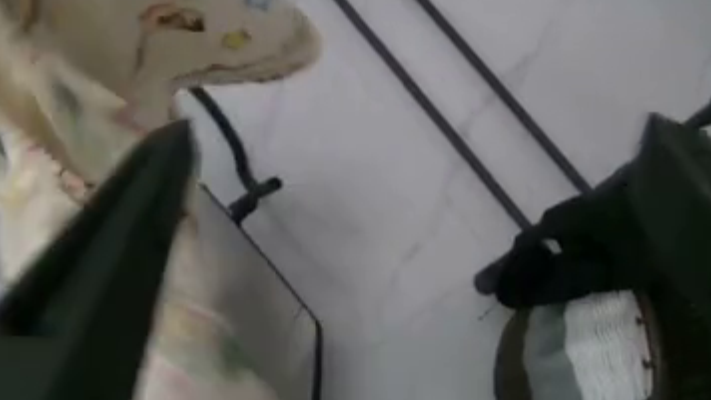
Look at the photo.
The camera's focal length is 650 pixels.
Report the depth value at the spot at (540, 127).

1216 millimeters

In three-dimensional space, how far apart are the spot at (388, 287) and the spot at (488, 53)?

511 millimeters

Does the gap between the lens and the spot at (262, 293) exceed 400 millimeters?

yes

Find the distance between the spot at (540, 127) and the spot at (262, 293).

674 millimeters

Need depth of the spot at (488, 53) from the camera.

1256 millimeters

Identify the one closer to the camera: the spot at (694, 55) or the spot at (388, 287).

the spot at (388, 287)

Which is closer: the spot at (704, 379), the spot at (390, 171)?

the spot at (704, 379)

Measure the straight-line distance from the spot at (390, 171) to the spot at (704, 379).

582 millimeters

